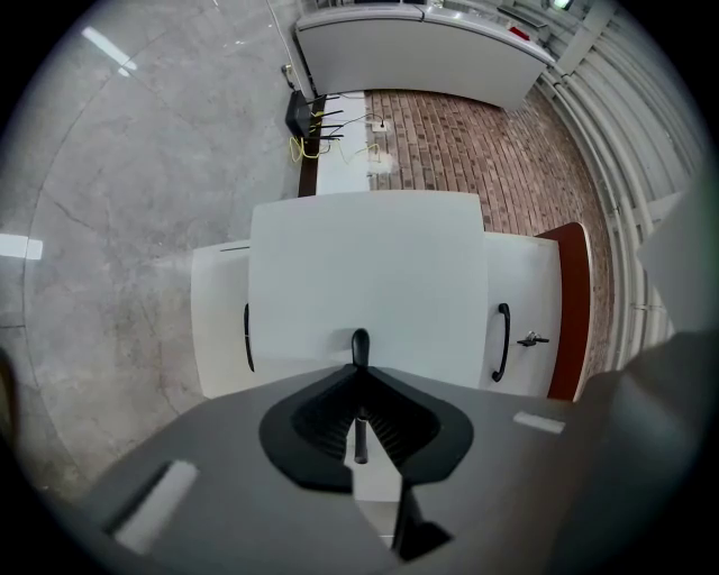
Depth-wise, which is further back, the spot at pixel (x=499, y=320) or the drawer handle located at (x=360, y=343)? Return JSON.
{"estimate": "spot at pixel (x=499, y=320)"}
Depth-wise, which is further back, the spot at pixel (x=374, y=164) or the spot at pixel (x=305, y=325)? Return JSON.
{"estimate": "spot at pixel (x=374, y=164)"}
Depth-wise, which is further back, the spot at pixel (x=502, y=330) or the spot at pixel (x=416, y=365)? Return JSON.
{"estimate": "spot at pixel (x=502, y=330)"}
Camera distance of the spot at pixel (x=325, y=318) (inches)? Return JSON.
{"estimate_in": 4.7}
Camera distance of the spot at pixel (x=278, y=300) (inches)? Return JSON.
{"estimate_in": 4.5}
